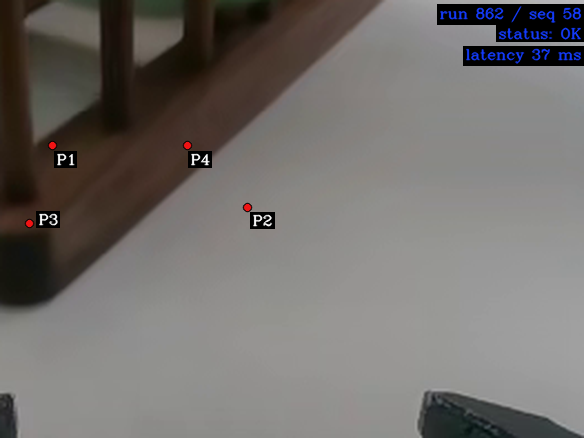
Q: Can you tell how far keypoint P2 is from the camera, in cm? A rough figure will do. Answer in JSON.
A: {"value_cm": 23}
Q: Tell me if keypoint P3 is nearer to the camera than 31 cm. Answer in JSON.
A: {"value": true}
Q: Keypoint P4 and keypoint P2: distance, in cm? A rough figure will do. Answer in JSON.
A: {"value_cm": 2}
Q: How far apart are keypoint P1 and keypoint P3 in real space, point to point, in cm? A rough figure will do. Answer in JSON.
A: {"value_cm": 3}
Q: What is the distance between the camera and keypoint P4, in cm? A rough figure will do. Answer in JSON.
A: {"value_cm": 23}
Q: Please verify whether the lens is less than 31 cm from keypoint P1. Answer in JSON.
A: {"value": true}
